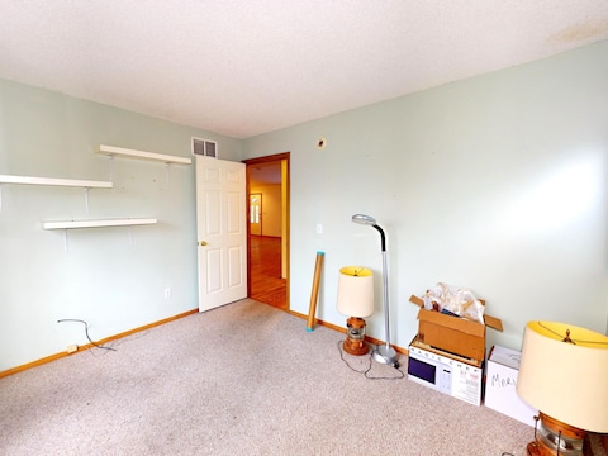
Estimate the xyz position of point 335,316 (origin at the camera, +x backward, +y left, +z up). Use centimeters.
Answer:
(-302, -30, -99)

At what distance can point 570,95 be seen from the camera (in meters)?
1.90

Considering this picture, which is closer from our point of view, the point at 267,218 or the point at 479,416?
the point at 479,416

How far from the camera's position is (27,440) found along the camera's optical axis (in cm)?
133

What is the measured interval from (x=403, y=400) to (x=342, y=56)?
2.38 m

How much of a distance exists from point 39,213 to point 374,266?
9.95 ft

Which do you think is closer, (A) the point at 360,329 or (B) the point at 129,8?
(B) the point at 129,8

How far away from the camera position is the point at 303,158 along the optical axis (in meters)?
3.12

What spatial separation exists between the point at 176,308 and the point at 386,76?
3162 millimetres

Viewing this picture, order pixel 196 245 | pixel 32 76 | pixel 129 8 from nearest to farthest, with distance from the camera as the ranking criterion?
pixel 129 8
pixel 32 76
pixel 196 245

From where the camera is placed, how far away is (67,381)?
1815 millimetres

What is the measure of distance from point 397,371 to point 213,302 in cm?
221

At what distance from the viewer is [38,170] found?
75.3 inches

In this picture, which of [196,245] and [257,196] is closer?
[196,245]

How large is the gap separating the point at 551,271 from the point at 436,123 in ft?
4.36

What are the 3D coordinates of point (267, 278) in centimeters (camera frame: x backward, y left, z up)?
(-492, 75, -94)

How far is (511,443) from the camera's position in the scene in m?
1.66

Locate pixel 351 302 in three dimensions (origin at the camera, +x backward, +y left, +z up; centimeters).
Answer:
(-249, -40, -68)

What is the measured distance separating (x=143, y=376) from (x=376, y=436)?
5.67ft

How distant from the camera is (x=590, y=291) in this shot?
191 centimetres

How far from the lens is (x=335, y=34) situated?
1565 millimetres

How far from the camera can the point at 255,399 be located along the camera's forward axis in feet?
5.95

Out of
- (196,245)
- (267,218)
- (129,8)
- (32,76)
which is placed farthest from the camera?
(267,218)
